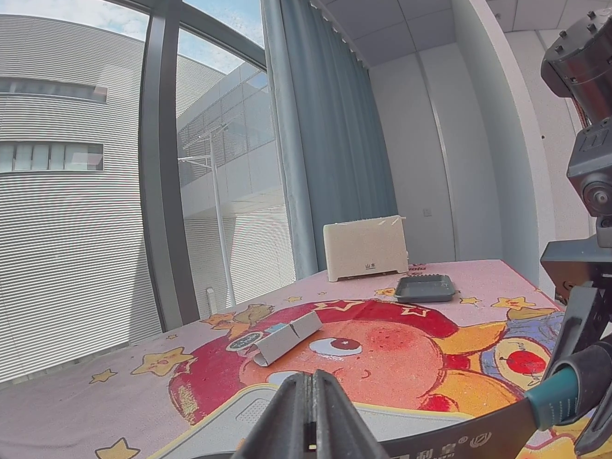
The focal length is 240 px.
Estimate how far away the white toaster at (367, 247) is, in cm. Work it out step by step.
Actual size ≈ 22.2 cm
Opposite edges: (325, 253), (405, 243)
Size in the image = sqrt((405 - 325)^2 + (253 - 243)^2) = 81 px
Distance from the camera = focal length * actual size / size in the image = 240 * 22.2 / 81 = 65.8 cm
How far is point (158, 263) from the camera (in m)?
0.70
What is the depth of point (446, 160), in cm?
226.2
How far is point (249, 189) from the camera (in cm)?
110.8
